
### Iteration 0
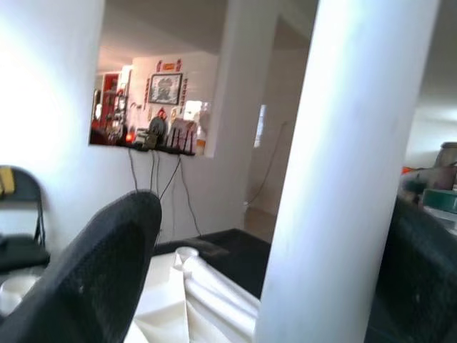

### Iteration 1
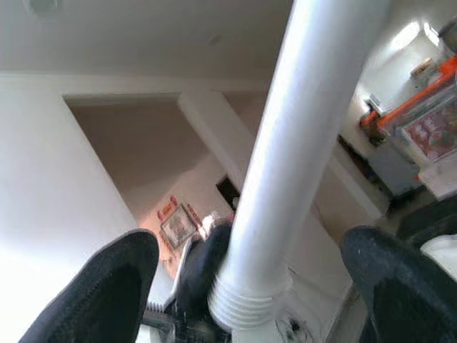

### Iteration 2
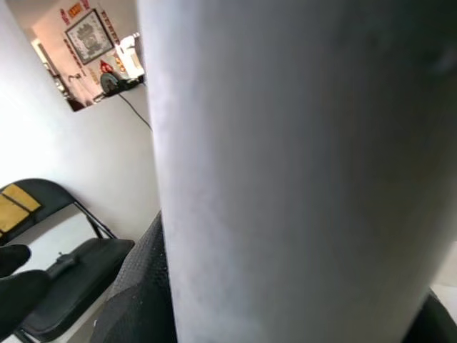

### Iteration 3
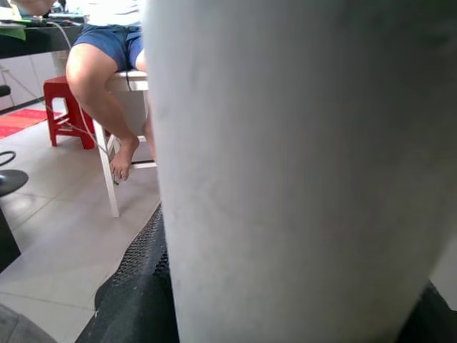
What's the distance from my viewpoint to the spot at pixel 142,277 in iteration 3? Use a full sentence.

The camera is separated from the spot at pixel 142,277 in iteration 3 by 6.4 cm.

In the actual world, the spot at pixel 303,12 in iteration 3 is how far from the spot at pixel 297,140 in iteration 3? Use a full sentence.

The spot at pixel 297,140 in iteration 3 lies at a distance from the spot at pixel 303,12 in iteration 3 of about 1.9 cm.

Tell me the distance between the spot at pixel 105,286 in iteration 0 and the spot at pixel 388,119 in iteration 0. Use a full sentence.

The distance of the spot at pixel 105,286 in iteration 0 from the spot at pixel 388,119 in iteration 0 is about 7.5 cm.

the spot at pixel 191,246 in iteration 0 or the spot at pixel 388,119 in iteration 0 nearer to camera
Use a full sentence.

Comparing the spot at pixel 191,246 in iteration 0 and the spot at pixel 388,119 in iteration 0, the smaller distance from the camera belongs to the spot at pixel 388,119 in iteration 0.

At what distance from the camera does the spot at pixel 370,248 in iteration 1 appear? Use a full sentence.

The estimated depth of the spot at pixel 370,248 in iteration 1 from the camera is 8.1 cm.

